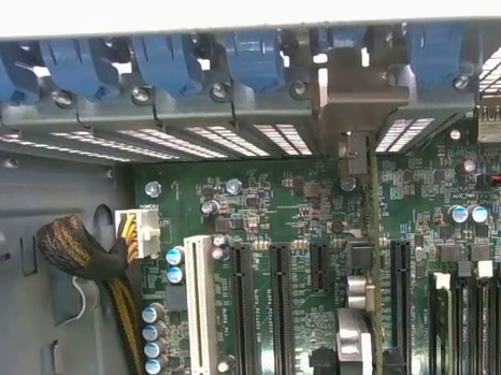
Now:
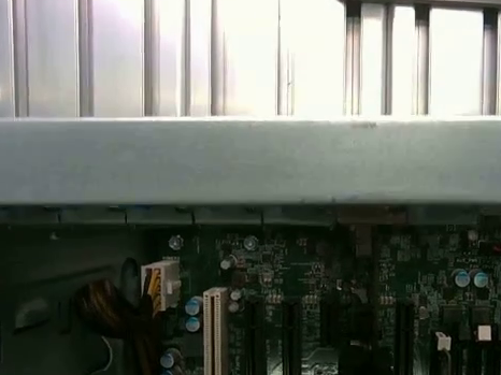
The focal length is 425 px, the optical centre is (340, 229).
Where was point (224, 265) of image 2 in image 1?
[205, 210]
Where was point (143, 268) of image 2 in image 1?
[117, 212]
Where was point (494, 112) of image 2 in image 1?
hidden
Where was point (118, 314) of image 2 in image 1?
[87, 250]
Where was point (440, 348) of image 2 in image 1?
[439, 287]
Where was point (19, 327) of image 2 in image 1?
out of view
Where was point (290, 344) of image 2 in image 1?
[280, 291]
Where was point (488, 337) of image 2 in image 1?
[489, 274]
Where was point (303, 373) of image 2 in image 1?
[295, 323]
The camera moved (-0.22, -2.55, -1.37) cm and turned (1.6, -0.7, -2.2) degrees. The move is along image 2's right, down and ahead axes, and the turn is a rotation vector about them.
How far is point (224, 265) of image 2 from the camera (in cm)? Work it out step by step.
Match in image 1: (205, 210)
Lens distortion: small
Corrected for the turn = (205, 210) rotated by (-1.6, 0.7, 2.2) degrees = (211, 217)
Shift in y = 217 - 265 = -48 px
Pixels from centre = 217 - 229 = -12 px
Depth = (focal length × move down - pixels from centre × move ahead) / shift = (425 × (-2.55) - (-12) × (-1.37)) / (-48) = (-1083.75 - 16.44) / (-48) = -1100.19 / (-48) = 22.9 cm
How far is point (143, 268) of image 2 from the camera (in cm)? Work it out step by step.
Match in image 1: (117, 212)
Lens distortion: small
Corrected for the turn = (117, 212) rotated by (-1.6, 0.7, 2.2) degrees = (124, 216)
Shift in y = 216 - 268 = -52 px
Pixels from centre = 216 - 229 = -13 px
Depth = (focal length × move down - pixels from centre × move ahead) / shift = (425 × (-2.55) - (-13) × (-1.37)) / (-52) = (-1083.75 - 17.81) / (-52) = -1101.56 / (-52) = 21.2 cm
